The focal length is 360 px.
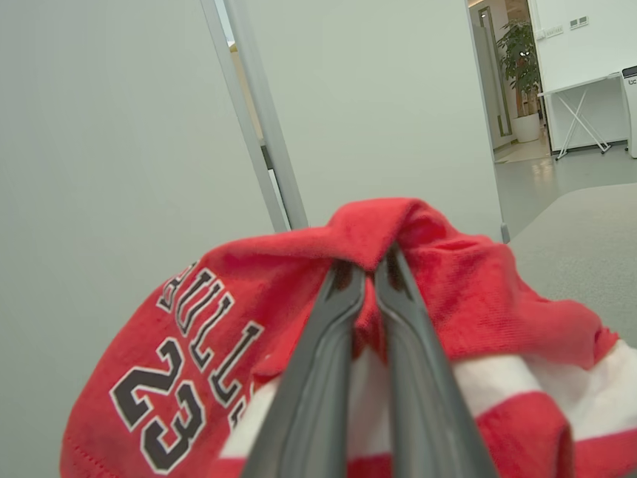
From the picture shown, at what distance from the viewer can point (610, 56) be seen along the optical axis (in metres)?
2.61

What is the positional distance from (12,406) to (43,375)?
0.157ft

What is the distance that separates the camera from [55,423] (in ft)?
1.73

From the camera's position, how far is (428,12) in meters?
1.03

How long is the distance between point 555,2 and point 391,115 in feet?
9.85

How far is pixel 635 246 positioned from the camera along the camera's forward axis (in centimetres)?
64.9

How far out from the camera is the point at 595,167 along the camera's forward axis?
262.1cm

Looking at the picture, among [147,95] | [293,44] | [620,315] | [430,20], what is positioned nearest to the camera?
[620,315]

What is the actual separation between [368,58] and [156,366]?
36.46 inches

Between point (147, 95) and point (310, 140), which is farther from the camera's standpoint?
point (310, 140)

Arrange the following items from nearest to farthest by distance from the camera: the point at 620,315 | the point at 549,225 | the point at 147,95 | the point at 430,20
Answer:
the point at 620,315
the point at 147,95
the point at 549,225
the point at 430,20

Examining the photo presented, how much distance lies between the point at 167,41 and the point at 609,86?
3.47 metres

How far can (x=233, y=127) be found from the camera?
2.265 feet

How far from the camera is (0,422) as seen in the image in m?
0.49

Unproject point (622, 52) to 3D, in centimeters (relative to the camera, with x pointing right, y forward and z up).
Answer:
(242.4, 254.2, 149.3)

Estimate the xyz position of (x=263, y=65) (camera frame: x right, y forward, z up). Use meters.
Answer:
(-0.107, 0.709, 0.339)

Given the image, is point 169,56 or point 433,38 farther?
point 433,38

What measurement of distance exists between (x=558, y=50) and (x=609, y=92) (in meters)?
0.56

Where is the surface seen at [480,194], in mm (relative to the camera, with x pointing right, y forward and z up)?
(593, 1269, 160)

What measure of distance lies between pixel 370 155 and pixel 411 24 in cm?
42.5

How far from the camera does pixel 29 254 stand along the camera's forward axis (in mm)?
508

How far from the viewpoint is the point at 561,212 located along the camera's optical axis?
37.02 inches

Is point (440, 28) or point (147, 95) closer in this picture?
point (147, 95)
